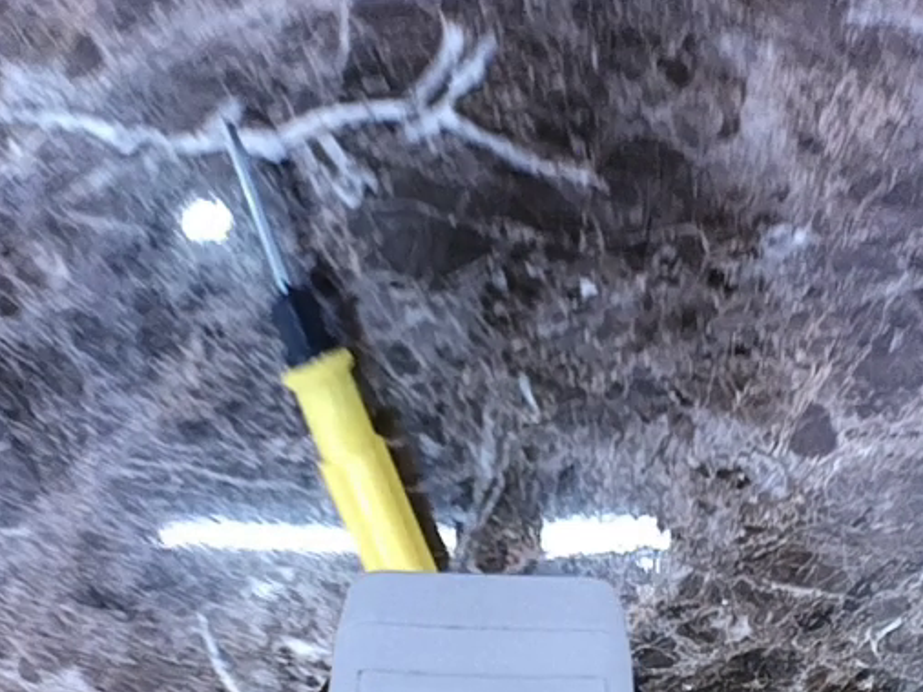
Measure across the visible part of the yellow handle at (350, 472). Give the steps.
Real span ~ 1.7 cm
Opposite edges: (327, 482), (388, 458)
Span in pixels = sqrt((388 - 327)**2 + (482 - 458)**2) = 66 px
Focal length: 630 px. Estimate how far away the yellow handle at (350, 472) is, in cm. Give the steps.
Depth = focal length * real span / span in pixels = 630 * 1.7 / 66 = 16.2 cm
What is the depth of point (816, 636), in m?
0.18
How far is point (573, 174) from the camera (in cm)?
15.1
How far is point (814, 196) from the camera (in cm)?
14.6
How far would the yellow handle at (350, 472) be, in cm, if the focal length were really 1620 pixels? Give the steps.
Depth = focal length * real span / span in pixels = 1620 * 1.7 / 66 = 41.7 cm
